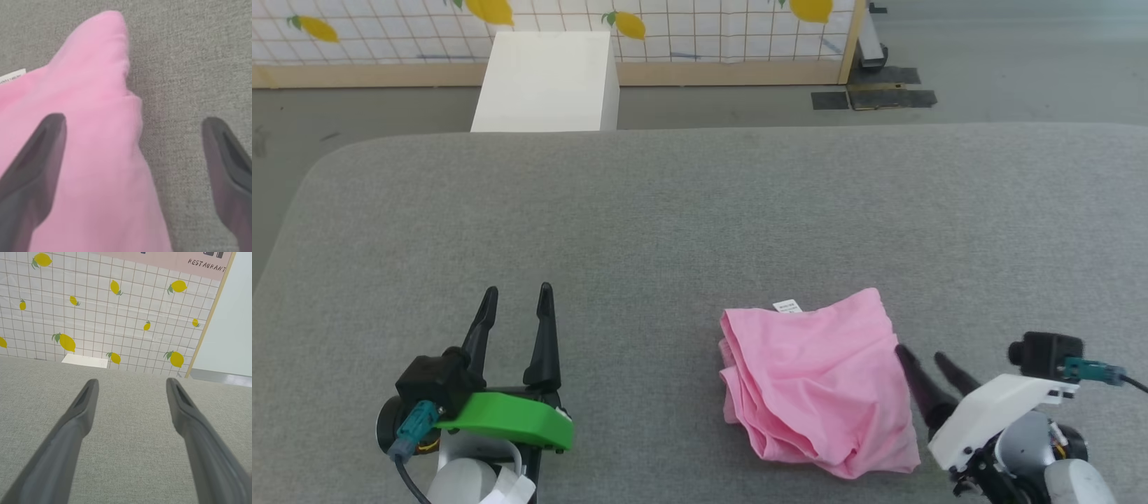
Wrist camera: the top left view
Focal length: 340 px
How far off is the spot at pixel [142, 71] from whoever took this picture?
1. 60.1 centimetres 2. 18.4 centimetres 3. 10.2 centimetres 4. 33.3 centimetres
2
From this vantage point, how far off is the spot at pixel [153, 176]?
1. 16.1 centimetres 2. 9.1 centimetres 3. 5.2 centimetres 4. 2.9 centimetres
1
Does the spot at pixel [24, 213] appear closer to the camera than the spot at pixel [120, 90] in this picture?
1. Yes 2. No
1
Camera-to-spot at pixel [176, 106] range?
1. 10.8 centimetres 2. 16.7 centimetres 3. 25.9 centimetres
2
